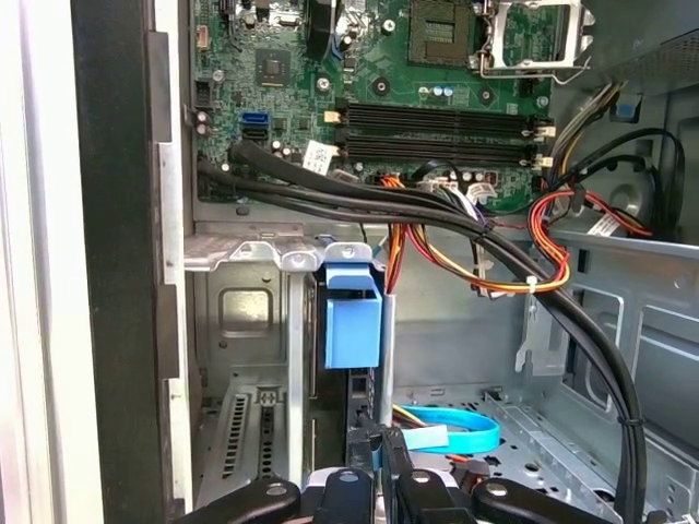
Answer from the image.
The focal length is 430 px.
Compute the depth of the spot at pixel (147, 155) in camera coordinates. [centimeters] The camera is 12.7 centimeters from the spot at pixel (147, 155).
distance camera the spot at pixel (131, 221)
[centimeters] Its depth is about 12.8 centimeters.
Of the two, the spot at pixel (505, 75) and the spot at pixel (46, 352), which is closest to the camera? The spot at pixel (46, 352) sits closer.
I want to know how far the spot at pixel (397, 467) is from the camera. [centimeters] Its depth is about 11.8 centimeters.
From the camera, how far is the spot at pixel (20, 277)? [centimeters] I'd say 12.6 centimeters.
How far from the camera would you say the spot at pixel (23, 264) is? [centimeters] I'd say 12.5 centimeters.
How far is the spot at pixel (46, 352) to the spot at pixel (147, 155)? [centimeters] Estimated: 6.7 centimeters.
